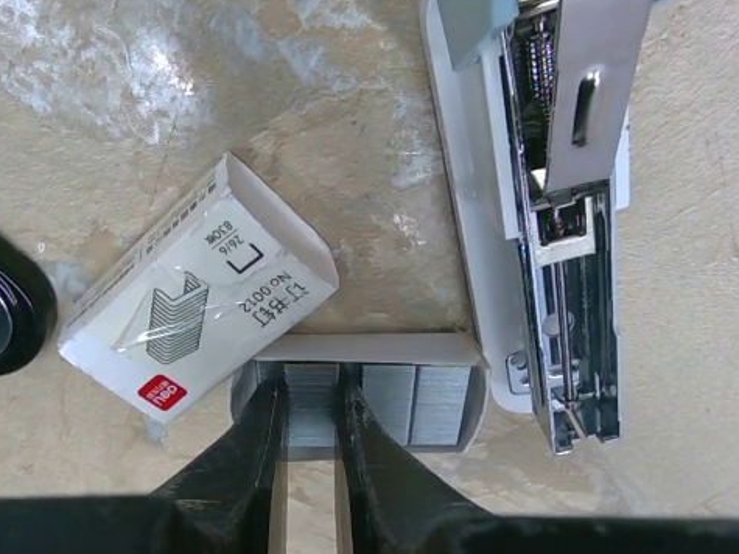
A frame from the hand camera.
- Any idea how wide the box is?
Options: 0.050 m | 0.034 m
- 0.034 m
- Before I go further, how long is the box?
Options: 0.085 m | 0.055 m | 0.130 m | 0.199 m
- 0.055 m
- Camera-to-box range?
Options: 0.202 m | 0.070 m | 0.119 m
- 0.119 m
